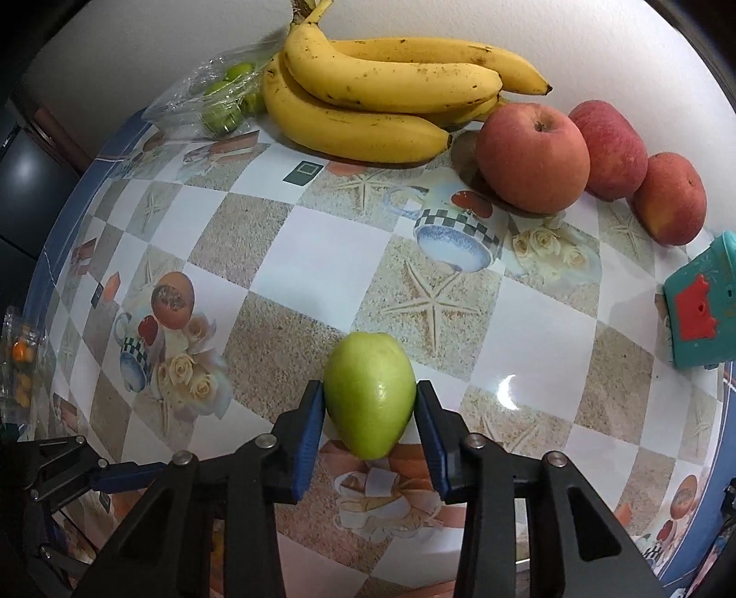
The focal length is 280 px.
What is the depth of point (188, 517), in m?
0.046
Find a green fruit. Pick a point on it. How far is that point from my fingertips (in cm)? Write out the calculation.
Where the fingertips would meet: at (369, 394), depth ~ 12.9 cm
Green fruit: at (369, 374), depth ~ 10.3 cm
Ahead = object depth - fingertip depth = 10.3 - 12.9 = -2.6 cm
Right of the fingertips ~ 0.0 cm
Down from the fingertips ~ -1.5 cm
Distance = sqrt(ahead**2 + right**2 + down**2) = sqrt((-2.6)**2 + 0.0**2 + (-1.5)**2) = 3.0 cm
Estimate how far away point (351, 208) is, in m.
0.165
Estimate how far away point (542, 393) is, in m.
0.123
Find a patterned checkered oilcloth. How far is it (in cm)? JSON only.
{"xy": [461, 223], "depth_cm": 15.4}
